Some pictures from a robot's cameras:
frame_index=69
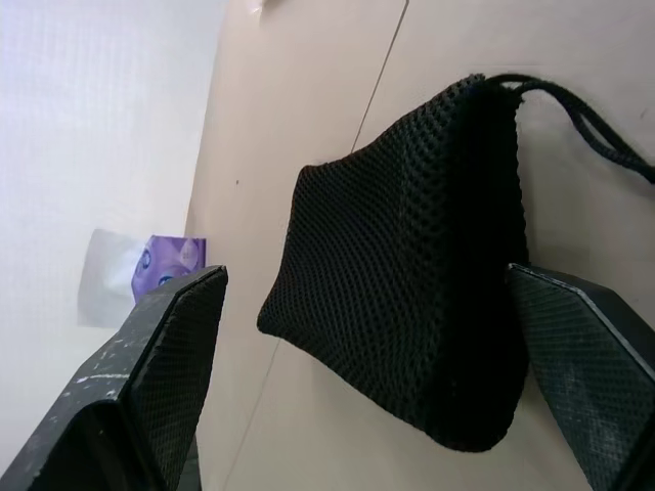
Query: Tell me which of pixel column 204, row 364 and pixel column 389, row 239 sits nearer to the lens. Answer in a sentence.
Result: It's pixel column 204, row 364.
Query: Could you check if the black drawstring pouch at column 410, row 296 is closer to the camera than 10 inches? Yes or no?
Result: Yes.
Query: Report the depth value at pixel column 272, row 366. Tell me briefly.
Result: Estimated at 10.0 inches.
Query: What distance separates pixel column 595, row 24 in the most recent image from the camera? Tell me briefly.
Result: Approximately 3.6 inches.
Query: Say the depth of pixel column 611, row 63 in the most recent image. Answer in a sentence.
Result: The depth is 3.5 inches.
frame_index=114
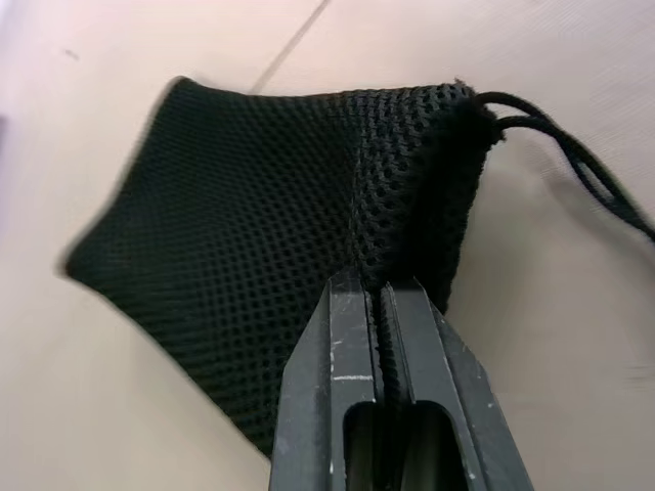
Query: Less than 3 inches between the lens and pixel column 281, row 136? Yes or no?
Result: No.
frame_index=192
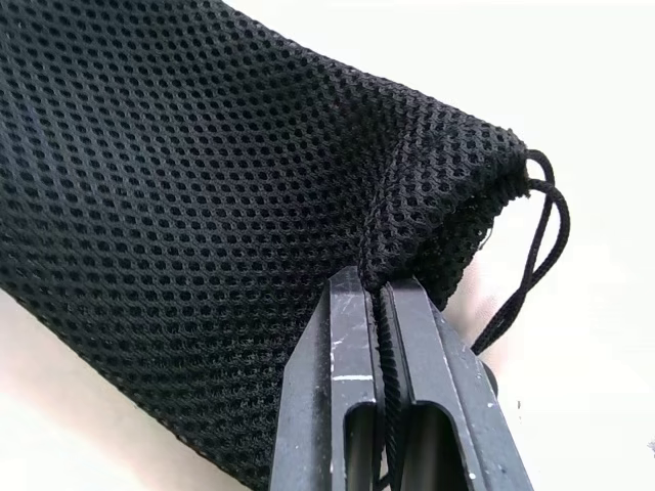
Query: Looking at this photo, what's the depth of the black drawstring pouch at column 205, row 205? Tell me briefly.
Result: Estimated at 4.1 inches.
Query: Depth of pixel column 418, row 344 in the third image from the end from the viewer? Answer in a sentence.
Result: The depth is 3.9 inches.
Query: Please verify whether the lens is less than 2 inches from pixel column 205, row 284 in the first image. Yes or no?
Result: No.
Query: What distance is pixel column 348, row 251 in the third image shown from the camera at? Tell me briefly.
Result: Close to 4.1 inches.
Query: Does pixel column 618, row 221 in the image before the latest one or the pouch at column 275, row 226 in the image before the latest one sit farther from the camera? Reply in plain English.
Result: Probably the pouch at column 275, row 226 in the image before the latest one.
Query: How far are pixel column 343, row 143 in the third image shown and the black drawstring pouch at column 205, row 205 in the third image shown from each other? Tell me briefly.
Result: 1.6 inches
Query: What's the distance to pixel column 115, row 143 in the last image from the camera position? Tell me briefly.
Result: Somewhere near 4.1 inches.
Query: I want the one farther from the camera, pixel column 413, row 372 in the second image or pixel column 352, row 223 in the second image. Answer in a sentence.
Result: Pixel column 352, row 223 in the second image lies farther out.
